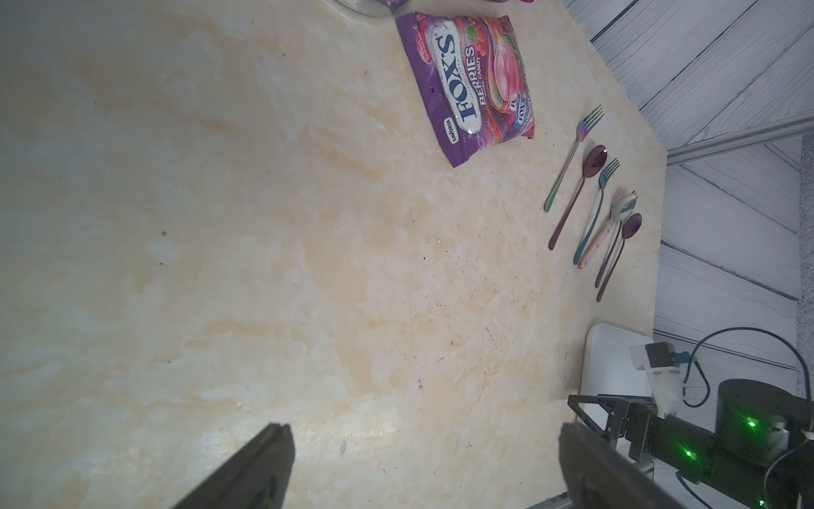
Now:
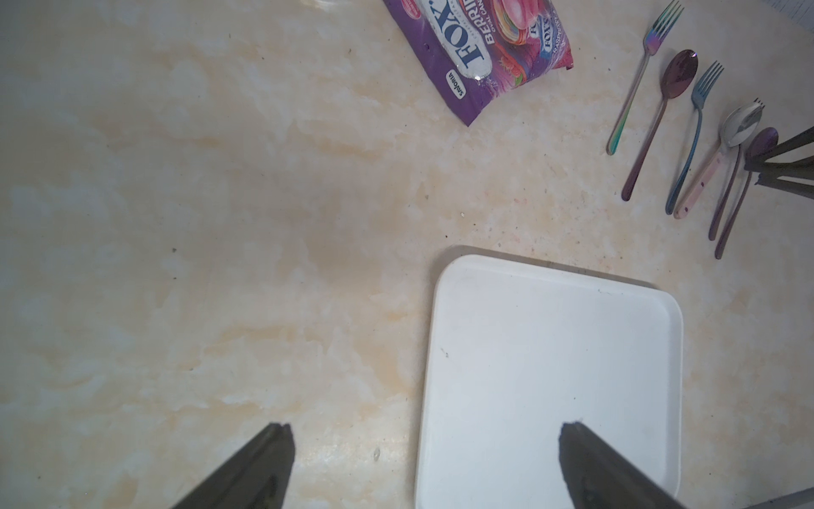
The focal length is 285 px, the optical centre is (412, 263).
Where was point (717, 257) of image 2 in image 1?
[598, 300]
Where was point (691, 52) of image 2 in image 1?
[604, 148]
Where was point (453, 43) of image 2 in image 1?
[455, 96]
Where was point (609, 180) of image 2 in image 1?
[542, 232]
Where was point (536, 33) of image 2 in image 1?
[514, 107]
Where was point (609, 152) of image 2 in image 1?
[545, 209]
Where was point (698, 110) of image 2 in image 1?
[601, 190]
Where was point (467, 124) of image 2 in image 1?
[453, 165]
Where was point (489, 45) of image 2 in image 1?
[481, 106]
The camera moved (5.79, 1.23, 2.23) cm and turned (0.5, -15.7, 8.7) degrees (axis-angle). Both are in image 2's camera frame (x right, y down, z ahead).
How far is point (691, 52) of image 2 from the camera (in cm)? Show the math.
Match in image 1: (604, 148)
Lens distortion: small, but non-square pixels can throw off triangulation
Depth by eye ≈ 34.7 cm
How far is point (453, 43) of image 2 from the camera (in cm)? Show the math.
Match in image 1: (455, 96)
Lens distortion: small, but non-square pixels can throw off triangulation
Depth by eye ≈ 23.4 cm
